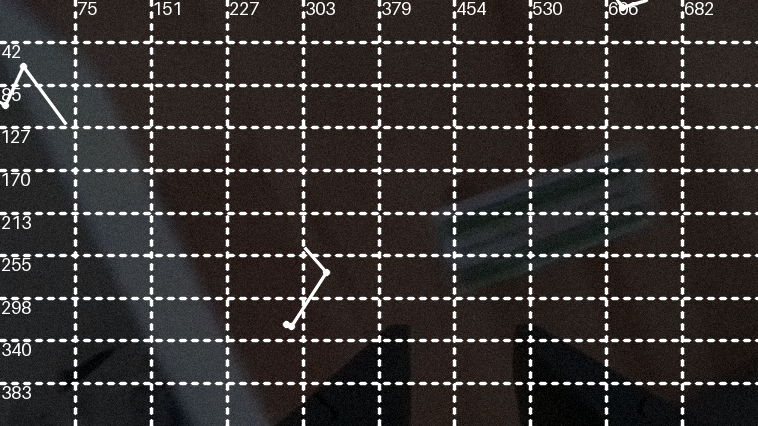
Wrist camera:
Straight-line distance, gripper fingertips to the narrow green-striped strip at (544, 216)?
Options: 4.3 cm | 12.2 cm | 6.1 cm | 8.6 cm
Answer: 12.2 cm
